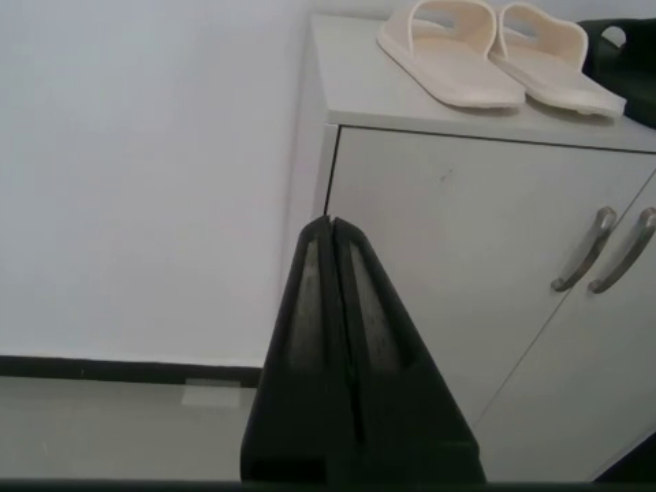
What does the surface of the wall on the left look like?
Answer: plain and smooth
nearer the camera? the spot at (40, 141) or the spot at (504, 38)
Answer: The spot at (504, 38).
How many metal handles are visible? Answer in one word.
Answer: Two
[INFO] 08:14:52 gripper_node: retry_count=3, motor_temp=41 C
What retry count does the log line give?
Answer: The log line gives a retry count of 3.
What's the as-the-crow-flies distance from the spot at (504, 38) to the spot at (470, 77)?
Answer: 7.1 cm.
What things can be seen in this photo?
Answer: There is a cabinet with footwear on top, a wall, part of the floor and a dark gripper.
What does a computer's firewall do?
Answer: filters network traffic
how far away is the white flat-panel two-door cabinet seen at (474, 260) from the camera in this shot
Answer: 28.3 cm.
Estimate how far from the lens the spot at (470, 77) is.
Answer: 24.2 cm.
